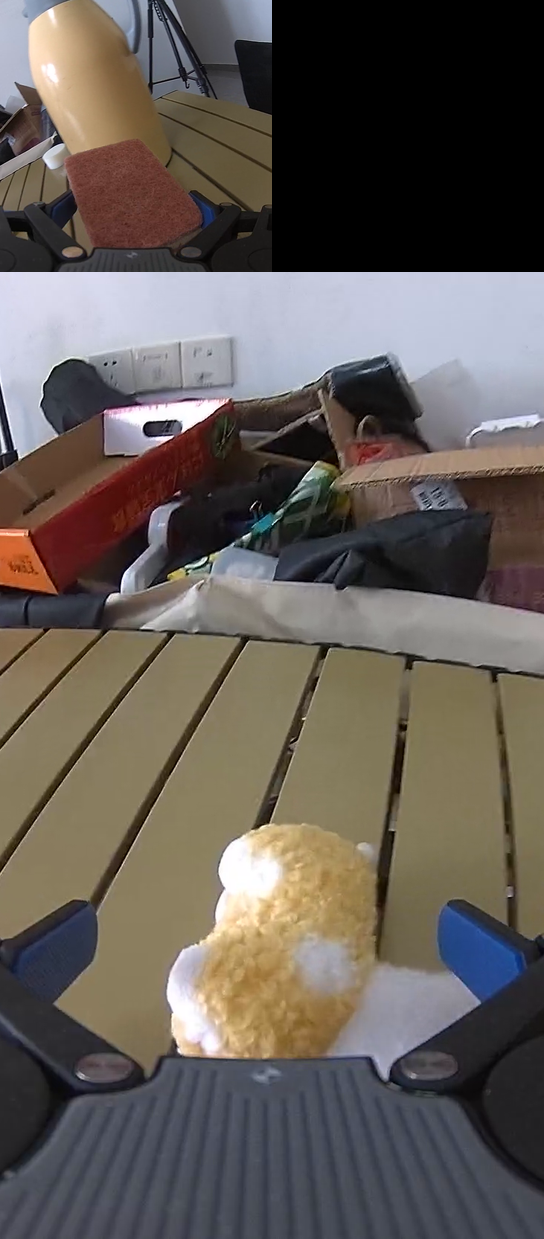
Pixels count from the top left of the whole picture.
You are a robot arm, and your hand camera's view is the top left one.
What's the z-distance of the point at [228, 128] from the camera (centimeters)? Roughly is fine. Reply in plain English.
Seen from the camera, the point at [228, 128] lies at a depth of 31 centimeters.
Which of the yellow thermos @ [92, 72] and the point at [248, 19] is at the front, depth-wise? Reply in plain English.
The nearer to the camera, of the yellow thermos @ [92, 72] and the point at [248, 19], is the yellow thermos @ [92, 72].
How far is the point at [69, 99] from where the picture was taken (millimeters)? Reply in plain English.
The point at [69, 99] is at a depth of 215 millimeters.
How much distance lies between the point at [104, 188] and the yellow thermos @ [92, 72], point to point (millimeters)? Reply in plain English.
Taking depth into account, the point at [104, 188] and the yellow thermos @ [92, 72] are 136 millimeters apart.
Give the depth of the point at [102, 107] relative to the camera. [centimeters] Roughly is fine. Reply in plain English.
In this image, the depth of the point at [102, 107] is roughly 22 centimeters.
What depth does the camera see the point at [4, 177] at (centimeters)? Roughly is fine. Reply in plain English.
The z-distance from the camera to the point at [4, 177] is 51 centimeters.
